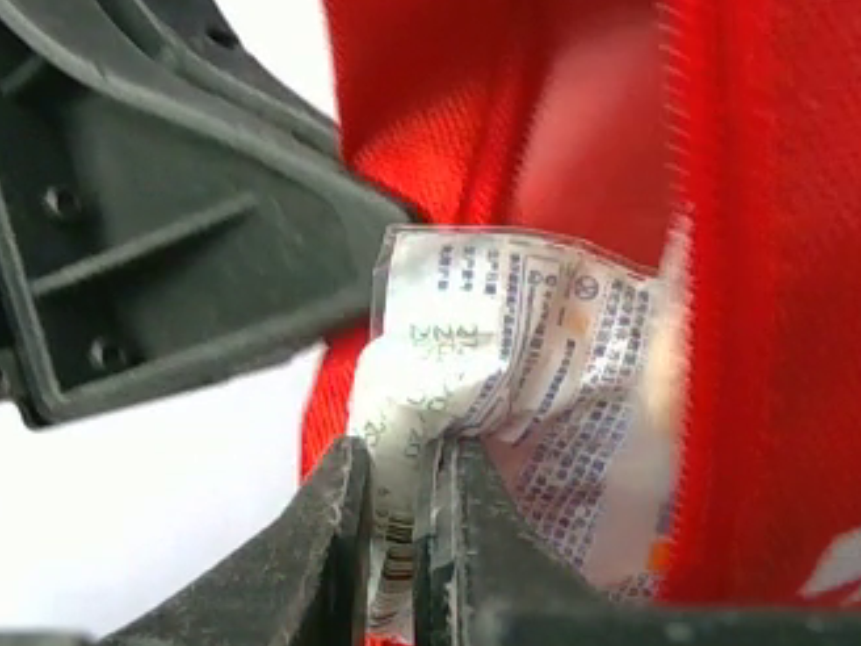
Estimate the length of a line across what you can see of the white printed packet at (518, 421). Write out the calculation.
True size ≈ 4.0 cm
Opposite edges: (364, 436), (646, 410)
Size in the image = √((646 − 364)² + (436 − 410)²) = 283 px
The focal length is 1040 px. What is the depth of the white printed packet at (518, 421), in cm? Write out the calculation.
Depth = focal length × true size ÷ size in the image = 1040 × 4.0 ÷ 283 = 14.7 cm
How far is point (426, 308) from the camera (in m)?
0.136
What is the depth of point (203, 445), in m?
0.669
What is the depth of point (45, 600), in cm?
65.5
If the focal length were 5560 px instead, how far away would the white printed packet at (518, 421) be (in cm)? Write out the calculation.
Depth = focal length × true size ÷ size in the image = 5560 × 4.0 ÷ 283 = 78.6 cm
